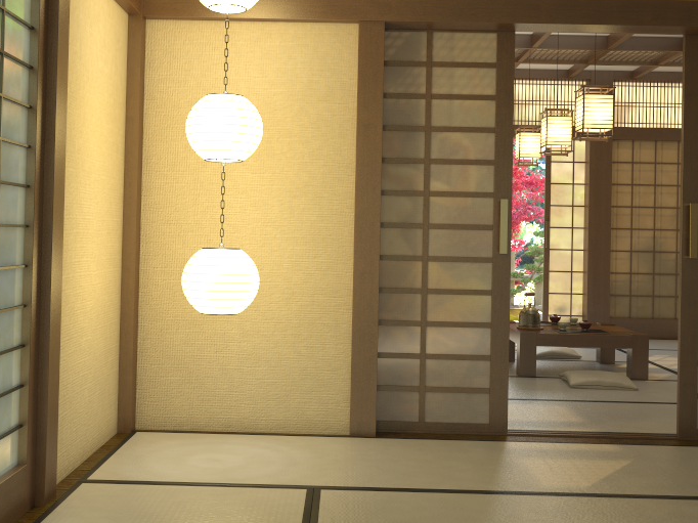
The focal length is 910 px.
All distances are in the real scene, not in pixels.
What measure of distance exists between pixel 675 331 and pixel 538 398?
4725 mm

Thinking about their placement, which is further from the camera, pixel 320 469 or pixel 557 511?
pixel 320 469

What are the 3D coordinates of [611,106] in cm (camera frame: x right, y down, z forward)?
(185, -109, 638)

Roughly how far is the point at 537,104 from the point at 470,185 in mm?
5568

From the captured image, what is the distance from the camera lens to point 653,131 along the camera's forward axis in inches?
400

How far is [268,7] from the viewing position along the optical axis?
4808 mm

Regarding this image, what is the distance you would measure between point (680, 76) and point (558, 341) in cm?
453

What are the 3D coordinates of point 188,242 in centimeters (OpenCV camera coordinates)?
(-87, -11, 491)

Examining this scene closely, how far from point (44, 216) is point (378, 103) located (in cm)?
202

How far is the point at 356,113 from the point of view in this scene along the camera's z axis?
4.90 meters

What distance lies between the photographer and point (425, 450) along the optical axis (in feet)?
15.0

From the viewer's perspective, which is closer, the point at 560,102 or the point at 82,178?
the point at 82,178

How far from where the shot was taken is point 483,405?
5073 millimetres

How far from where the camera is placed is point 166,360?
16.2 ft

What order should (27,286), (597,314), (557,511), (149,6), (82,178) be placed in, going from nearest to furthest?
1. (27,286)
2. (557,511)
3. (82,178)
4. (149,6)
5. (597,314)

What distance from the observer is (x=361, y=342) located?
4.88 m

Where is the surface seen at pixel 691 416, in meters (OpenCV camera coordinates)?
(1.88, 0.85, 5.07)

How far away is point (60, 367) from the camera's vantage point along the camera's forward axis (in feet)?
12.6

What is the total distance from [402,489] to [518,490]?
492mm

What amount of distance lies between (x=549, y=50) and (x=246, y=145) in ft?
18.5

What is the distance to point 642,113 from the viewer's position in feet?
33.6

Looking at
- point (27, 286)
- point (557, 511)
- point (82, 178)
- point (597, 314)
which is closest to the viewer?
point (27, 286)
